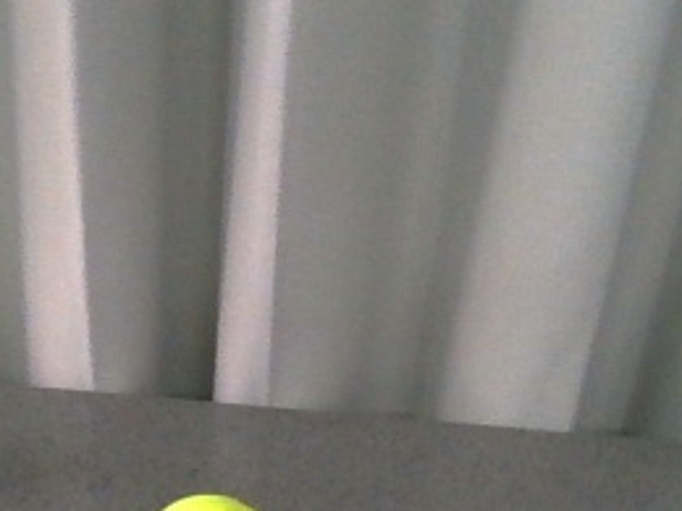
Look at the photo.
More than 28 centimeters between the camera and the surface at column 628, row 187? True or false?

true

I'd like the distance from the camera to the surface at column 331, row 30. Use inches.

23.2 inches

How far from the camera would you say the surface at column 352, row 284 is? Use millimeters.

667 millimeters

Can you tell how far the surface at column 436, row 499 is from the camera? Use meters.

0.606 meters

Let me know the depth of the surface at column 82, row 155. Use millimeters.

601 millimeters

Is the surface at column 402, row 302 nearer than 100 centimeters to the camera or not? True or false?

true

